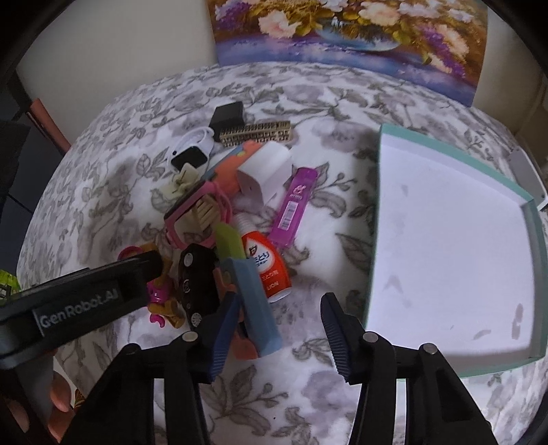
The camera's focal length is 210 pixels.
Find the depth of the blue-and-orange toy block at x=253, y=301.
roughly 12.2 cm
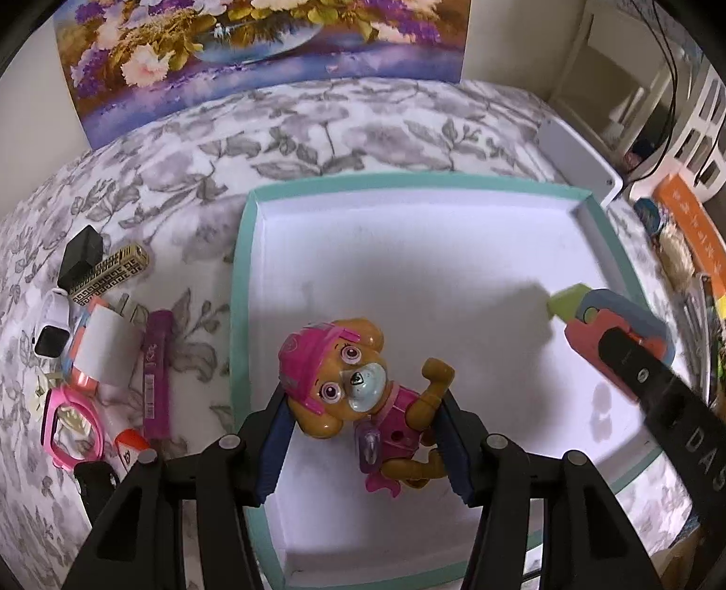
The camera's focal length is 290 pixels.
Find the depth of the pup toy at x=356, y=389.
roughly 8.4 cm
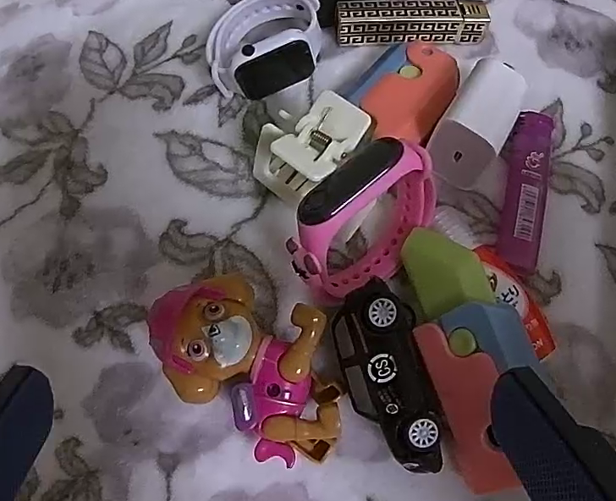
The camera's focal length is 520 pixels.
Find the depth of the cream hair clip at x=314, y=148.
roughly 18.4 cm
